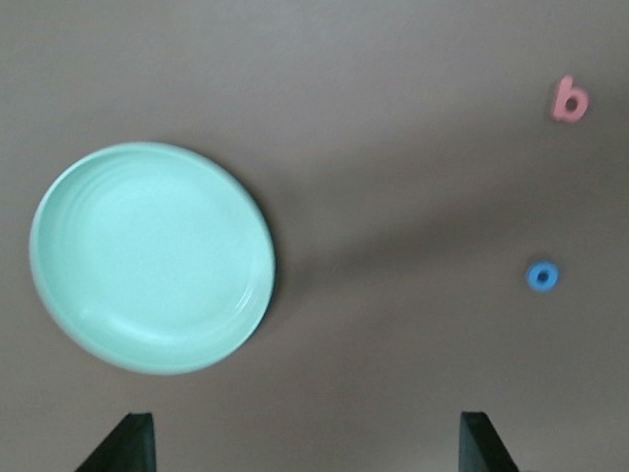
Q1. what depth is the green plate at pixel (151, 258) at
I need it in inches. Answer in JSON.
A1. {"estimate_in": 17.6}

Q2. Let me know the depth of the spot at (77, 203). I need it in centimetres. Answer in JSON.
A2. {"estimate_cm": 43.1}

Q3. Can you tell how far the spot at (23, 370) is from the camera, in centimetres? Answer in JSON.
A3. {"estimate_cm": 49.3}

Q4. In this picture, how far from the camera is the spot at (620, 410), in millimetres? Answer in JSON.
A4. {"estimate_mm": 474}

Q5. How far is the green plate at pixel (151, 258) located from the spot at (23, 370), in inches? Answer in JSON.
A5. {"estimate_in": 6.9}

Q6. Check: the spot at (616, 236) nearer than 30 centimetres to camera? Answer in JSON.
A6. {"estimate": false}

